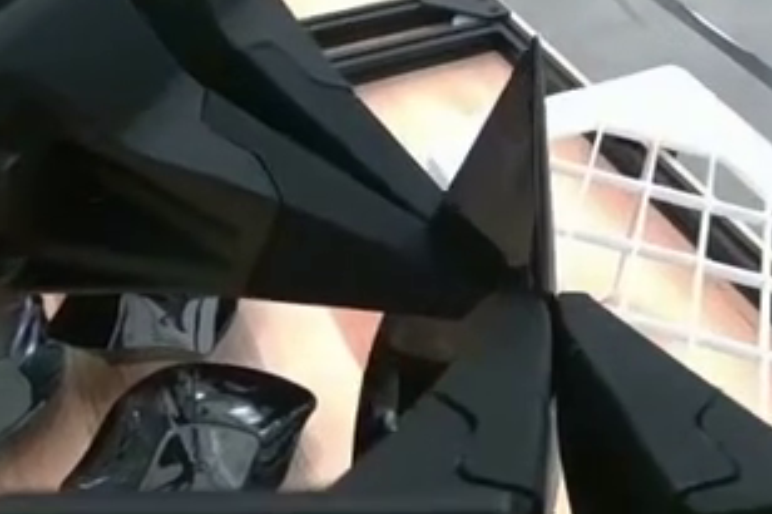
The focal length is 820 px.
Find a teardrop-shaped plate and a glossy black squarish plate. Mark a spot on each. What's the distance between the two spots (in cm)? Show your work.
Teardrop-shaped plate: at (134, 327), depth ≈ 43.6 cm
Glossy black squarish plate: at (201, 430), depth ≈ 38.7 cm
Offset in the image plane ≈ 6.6 cm
Depth offset = 43.6 - 38.7 = 4.9 cm
Total distance = √(offset in the image plane² + depth offset²) = √(6.6² + 4.9²) = 8.2 cm
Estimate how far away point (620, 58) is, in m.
2.287
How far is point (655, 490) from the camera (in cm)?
6.3
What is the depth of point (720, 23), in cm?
245.4
